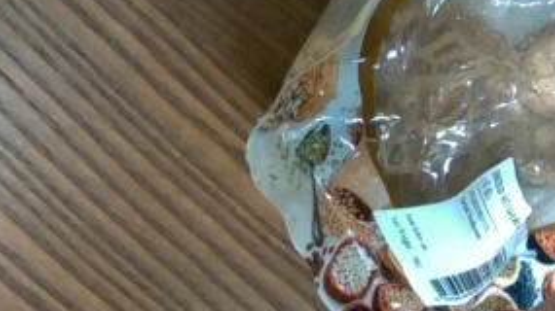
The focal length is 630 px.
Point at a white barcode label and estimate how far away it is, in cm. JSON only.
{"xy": [456, 236], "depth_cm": 17.3}
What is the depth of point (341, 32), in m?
0.15
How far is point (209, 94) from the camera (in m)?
0.19
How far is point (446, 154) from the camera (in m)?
0.16
